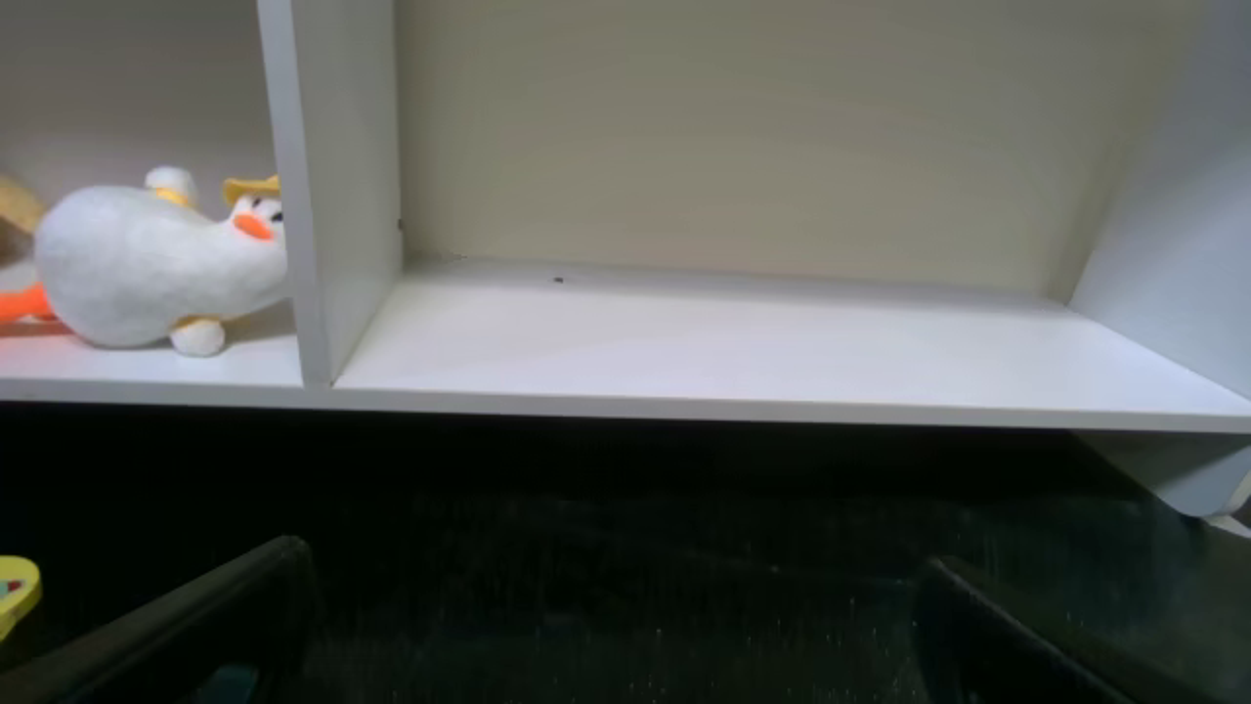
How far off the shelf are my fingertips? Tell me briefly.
The tips are 8.9 centimetres up.

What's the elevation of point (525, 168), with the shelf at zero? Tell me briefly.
It's 6.7 centimetres up.

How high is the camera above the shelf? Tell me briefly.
It's 16.1 centimetres up.

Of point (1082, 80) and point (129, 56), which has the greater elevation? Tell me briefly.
Point (1082, 80) is higher.

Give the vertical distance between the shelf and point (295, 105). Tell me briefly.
Its height is 12.1 centimetres.

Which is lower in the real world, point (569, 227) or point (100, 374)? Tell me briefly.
Point (100, 374) is lower.

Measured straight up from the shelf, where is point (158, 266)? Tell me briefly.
It's 4.7 centimetres up.

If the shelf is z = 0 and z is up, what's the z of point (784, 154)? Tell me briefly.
It's 9.3 centimetres up.

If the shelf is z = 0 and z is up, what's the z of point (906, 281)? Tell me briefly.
Its height is 0.0 centimetres.

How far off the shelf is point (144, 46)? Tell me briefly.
Its height is 12.7 centimetres.

